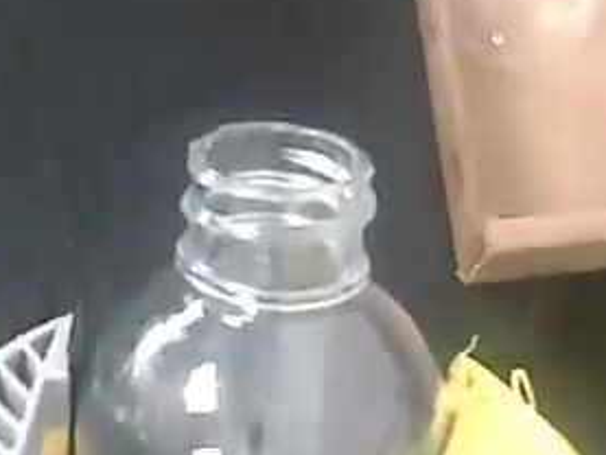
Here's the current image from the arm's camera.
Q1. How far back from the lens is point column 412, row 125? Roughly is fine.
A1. Roughly 0.28 m

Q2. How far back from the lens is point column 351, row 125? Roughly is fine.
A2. Roughly 0.28 m

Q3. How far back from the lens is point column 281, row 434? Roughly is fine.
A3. Roughly 0.11 m

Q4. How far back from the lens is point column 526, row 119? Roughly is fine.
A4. Roughly 0.28 m

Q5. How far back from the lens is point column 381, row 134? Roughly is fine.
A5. Roughly 0.28 m

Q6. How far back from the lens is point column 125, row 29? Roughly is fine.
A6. Roughly 0.29 m

